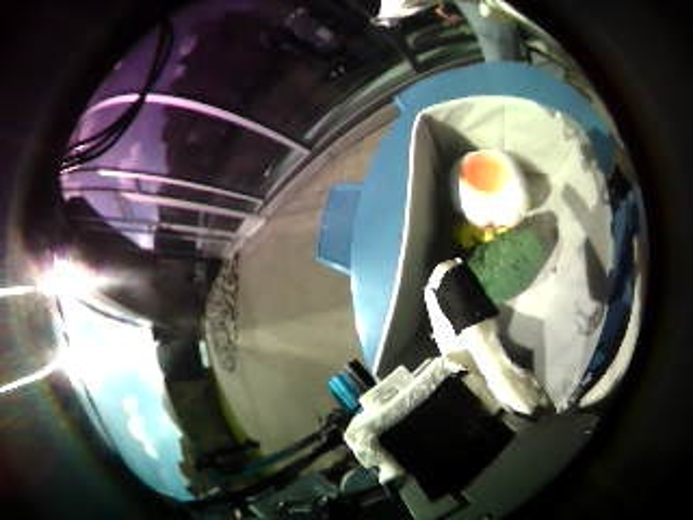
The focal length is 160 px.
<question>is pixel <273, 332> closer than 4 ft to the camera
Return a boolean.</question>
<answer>false</answer>
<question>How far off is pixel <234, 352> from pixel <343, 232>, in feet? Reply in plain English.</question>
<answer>Close to 17.8 ft.</answer>
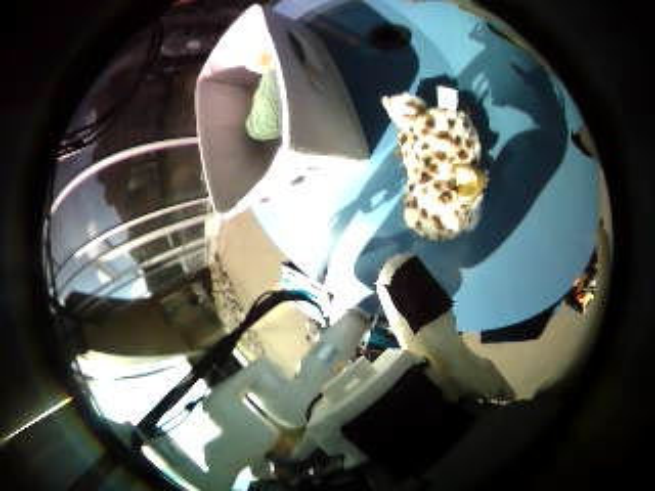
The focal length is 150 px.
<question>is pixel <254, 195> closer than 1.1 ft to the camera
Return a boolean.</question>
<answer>true</answer>
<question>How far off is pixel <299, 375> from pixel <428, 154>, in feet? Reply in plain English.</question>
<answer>Close to 1.5 ft.</answer>
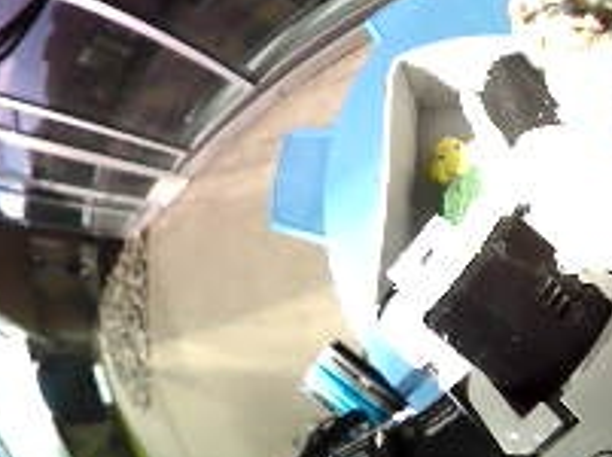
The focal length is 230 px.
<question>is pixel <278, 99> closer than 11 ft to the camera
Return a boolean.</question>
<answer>true</answer>
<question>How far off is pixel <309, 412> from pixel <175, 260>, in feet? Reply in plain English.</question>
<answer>Close to 7.4 ft.</answer>
